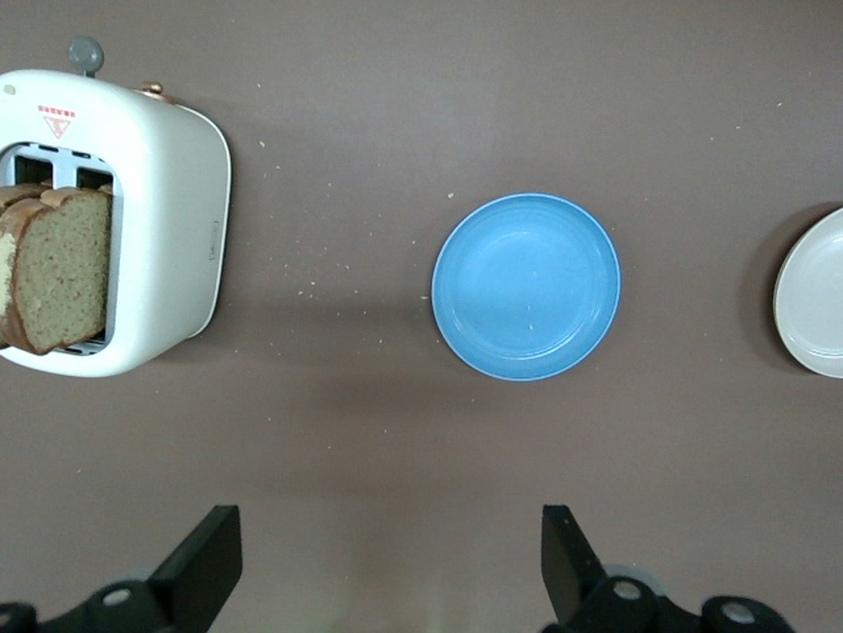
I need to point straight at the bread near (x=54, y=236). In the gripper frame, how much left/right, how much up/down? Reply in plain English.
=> To center the bread near (x=54, y=236) on the tool axis, the gripper moves 23.1 cm left and 10.3 cm up.
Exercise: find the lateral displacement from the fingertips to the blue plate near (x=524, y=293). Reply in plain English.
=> Lining my fingers up with the blue plate near (x=524, y=293) takes a sideways move of 11.6 cm right.
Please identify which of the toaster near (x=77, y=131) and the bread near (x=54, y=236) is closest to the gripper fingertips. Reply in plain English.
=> Of the toaster near (x=77, y=131) and the bread near (x=54, y=236), the one the claw is nearest to is the bread.
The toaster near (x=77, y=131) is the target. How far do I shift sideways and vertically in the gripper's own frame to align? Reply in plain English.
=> In gripper coordinates, pointing the fingers straight at the toaster near (x=77, y=131) calls for a shift of 23.4 cm left and 17.8 cm up.
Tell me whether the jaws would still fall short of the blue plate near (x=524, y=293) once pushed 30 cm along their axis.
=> yes
